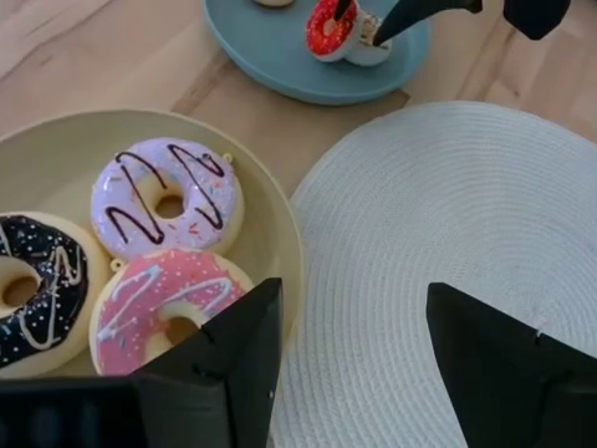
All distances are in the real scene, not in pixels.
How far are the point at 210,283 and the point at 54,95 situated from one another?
0.627ft

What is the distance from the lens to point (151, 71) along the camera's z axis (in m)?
0.31

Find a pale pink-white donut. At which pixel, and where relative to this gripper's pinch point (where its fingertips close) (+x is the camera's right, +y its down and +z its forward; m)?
[168, 197], offset (-0.093, -0.037, 0.133)

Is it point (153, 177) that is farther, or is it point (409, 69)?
point (409, 69)

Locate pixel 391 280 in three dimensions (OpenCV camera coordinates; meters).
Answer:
(0.064, 0.039, 0.271)

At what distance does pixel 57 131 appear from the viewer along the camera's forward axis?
0.833 feet

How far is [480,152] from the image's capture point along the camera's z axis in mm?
330

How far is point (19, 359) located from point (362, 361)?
179 mm

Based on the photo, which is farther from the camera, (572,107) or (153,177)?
(572,107)

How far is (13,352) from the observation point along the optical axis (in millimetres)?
192

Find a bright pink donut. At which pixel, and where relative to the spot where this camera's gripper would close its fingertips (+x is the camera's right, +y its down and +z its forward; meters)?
(168,311), offset (-0.080, 0.022, 0.090)

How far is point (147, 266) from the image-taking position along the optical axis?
0.667ft

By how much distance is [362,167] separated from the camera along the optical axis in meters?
0.30

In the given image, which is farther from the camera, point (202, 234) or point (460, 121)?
point (460, 121)

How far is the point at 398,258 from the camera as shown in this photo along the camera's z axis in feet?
0.91

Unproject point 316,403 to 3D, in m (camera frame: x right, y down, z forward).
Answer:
(0.011, 0.105, 0.232)

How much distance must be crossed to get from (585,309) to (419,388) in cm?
15.2

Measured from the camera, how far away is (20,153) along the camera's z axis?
9.61 inches

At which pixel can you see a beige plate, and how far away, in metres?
(35, 162), 0.248 metres

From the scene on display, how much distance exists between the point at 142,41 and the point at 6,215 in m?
0.17
